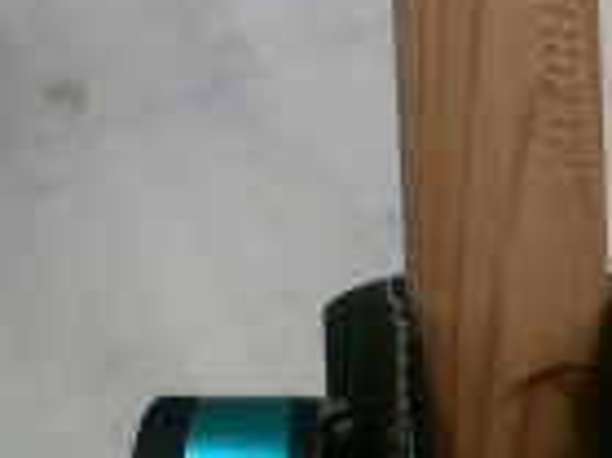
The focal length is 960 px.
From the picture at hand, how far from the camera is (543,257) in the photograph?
0.262 ft

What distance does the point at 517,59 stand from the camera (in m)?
0.08

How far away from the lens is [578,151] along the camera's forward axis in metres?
0.08

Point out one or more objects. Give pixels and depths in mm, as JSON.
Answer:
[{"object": "handle", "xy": [499, 129], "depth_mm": 81}]

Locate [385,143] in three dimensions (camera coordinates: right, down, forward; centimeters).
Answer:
(3.3, -3.4, 38.8)

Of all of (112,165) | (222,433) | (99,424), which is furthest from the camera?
(112,165)

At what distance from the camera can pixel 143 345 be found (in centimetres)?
32.9

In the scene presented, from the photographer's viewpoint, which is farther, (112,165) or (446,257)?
(112,165)

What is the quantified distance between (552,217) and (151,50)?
378 millimetres

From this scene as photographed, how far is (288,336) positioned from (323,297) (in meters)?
0.02

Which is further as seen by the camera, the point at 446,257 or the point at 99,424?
the point at 99,424

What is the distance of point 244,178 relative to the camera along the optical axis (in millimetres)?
380

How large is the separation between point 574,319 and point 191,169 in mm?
315

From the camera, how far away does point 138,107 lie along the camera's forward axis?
1.360 feet

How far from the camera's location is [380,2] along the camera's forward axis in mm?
452

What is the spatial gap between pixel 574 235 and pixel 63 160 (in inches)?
13.29

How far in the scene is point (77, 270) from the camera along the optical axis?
1.164 feet

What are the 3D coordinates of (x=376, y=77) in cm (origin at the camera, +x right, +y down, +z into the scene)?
(3.1, -6.4, 41.5)
